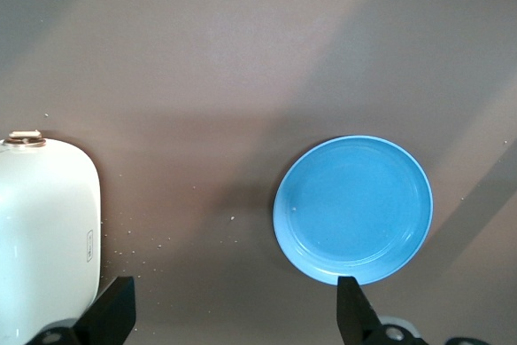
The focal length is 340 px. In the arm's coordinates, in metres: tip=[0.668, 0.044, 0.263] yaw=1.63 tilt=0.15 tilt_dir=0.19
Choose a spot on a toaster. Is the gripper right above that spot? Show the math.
Toaster: pixel (36, 192)
Where the gripper would land: (245, 151)
Error right in the image: about -0.184 m
Error up in the image: about -0.002 m
Image right, in the arm's axes = (cos(yaw), sin(yaw)) = (cos(1.63), sin(1.63)) = (-0.059, 0.998)
Image up, in the arm's axes = (-sin(yaw), cos(yaw)) = (-0.998, -0.059)
Move = error right * image right + error up * image up = -0.184 * (-0.059, 0.998) + (-0.002) * (-0.998, -0.059) = (0.013, -0.184) m
New position = tip + move = (0.668, 0.044) + (0.013, -0.184) = (0.681, -0.140) m
Distance to move = sqrt(0.013^2 + (-0.184)^2) = 0.184 m
Lined up (within 0.02 m)? 0.184 >= 0.02, so no
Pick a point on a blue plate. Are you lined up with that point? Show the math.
Blue plate: pixel (353, 207)
Where the gripper would land: (245, 151)
Error right in the image: about 0.138 m
Error up in the image: about -0.075 m
Image right, in the arm's axes = (cos(yaw), sin(yaw)) = (cos(1.63), sin(1.63)) = (-0.059, 0.998)
Image up, in the arm's axes = (-sin(yaw), cos(yaw)) = (-0.998, -0.059)
Move = error right * image right + error up * image up = 0.138 * (-0.059, 0.998) + (-0.075) * (-0.998, -0.059) = (0.067, 0.142) m
New position = tip + move = (0.668, 0.044) + (0.067, 0.142) = (0.735, 0.186) m
Distance to move = sqrt(0.067^2 + 0.142^2) = 0.157 m
Lined up (within 0.02 m)? 0.157 >= 0.02, so no
